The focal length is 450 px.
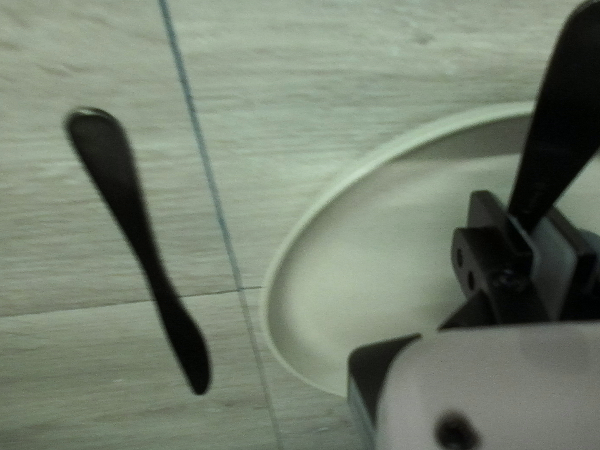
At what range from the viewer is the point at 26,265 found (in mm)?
239

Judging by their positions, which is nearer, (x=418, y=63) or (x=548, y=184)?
(x=548, y=184)

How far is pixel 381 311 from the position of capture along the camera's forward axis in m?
0.291

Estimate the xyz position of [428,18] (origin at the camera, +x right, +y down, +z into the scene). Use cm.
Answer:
(4.8, -7.8, 16.6)

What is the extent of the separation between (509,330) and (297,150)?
5.45 inches

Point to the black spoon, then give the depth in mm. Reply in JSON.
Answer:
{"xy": [592, 91], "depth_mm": 99}

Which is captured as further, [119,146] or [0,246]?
[0,246]

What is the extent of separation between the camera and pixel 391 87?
0.184 meters

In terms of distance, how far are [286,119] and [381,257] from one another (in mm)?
102

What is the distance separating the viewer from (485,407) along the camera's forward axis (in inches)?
2.74

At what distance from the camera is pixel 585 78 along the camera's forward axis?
0.099 metres

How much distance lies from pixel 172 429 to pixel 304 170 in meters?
0.286

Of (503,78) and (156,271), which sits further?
(156,271)

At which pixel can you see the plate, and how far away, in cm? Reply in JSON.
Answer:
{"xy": [399, 250], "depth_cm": 25.1}

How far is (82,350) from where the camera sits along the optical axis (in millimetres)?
296

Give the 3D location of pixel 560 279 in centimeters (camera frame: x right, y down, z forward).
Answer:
(7.3, 1.5, 12.3)

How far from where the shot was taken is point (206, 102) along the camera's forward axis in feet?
0.603

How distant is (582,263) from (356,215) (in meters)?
0.122

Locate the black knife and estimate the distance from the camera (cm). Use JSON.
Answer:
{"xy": [137, 238], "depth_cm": 23.0}

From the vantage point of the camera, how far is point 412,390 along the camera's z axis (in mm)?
74
